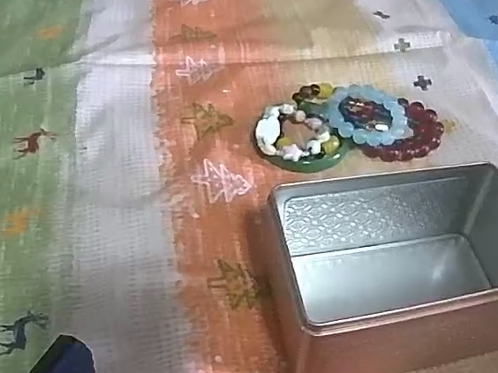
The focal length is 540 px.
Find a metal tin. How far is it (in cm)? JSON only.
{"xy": [393, 272], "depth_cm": 33.6}
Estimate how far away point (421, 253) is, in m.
0.35
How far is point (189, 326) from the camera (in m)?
0.29
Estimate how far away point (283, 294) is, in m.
0.27
